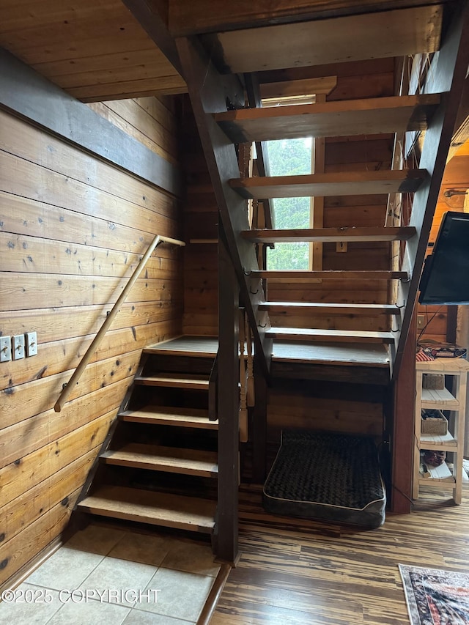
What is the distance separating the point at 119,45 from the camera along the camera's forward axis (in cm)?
162

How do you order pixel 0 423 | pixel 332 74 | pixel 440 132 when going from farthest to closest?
pixel 332 74 → pixel 0 423 → pixel 440 132

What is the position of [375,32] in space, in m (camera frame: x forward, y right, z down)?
(1.18, 0.42, -0.83)

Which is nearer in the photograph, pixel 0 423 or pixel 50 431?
pixel 0 423

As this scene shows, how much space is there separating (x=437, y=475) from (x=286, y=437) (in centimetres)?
109

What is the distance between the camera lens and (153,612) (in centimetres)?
171

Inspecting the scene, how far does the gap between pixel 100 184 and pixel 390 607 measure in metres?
2.62

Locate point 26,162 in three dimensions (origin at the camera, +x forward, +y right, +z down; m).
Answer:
(1.83, -0.95, -0.69)

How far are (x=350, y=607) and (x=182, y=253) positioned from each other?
2.80 metres

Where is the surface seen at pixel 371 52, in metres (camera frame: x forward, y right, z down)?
(1.28, 0.44, -0.83)

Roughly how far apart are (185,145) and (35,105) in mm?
1896

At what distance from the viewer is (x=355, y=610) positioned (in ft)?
5.77

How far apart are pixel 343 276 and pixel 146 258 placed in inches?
53.2

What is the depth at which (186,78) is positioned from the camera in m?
1.24

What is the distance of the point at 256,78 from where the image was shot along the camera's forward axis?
2.02 meters

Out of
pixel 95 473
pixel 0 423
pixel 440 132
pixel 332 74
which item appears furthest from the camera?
pixel 332 74

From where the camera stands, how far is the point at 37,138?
1.89m

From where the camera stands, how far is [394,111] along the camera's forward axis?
128 centimetres

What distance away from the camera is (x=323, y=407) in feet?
10.8

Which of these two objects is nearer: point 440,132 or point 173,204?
point 440,132

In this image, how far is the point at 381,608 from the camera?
1.77m

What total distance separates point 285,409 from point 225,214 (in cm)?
216

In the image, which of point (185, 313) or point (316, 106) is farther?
point (185, 313)
